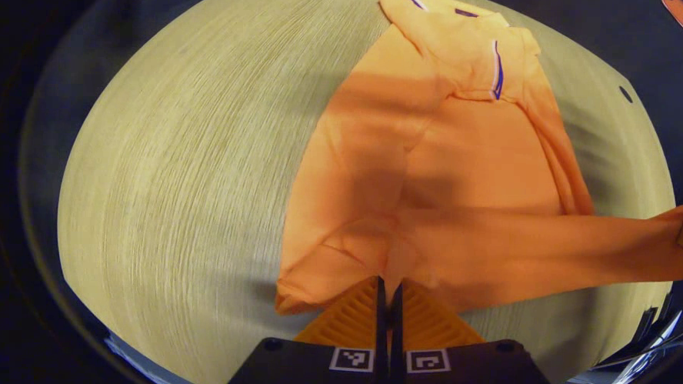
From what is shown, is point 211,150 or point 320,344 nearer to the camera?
point 320,344

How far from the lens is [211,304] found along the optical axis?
155mm

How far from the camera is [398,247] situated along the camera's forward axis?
0.499ft

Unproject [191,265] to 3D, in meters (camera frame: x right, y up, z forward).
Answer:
(-0.125, -0.067, 0.165)

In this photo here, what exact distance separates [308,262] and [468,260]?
10.8cm

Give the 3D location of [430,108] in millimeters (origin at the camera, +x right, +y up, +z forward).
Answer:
(78, 86, 200)

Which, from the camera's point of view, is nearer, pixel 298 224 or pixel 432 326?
pixel 432 326

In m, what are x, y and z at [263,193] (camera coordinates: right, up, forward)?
(-0.060, -0.002, 0.183)

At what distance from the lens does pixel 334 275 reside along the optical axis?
0.476 ft

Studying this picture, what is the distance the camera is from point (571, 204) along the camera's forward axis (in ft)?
0.534

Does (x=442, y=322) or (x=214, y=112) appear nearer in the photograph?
(x=442, y=322)

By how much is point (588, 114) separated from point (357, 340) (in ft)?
1.388

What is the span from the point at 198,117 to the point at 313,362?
24.8 cm

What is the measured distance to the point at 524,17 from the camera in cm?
28.7

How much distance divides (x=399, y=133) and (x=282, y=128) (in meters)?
0.099

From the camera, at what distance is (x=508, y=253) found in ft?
0.478

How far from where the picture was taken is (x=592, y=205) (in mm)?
152

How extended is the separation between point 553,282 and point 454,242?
10.8 cm

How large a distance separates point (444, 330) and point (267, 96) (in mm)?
243

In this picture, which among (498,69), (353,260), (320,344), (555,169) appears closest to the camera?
(320,344)

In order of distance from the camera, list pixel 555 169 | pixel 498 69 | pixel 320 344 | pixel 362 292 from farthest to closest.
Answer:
pixel 498 69 > pixel 555 169 > pixel 362 292 > pixel 320 344

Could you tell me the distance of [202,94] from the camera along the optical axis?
0.722ft

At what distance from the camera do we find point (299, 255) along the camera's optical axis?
161 millimetres
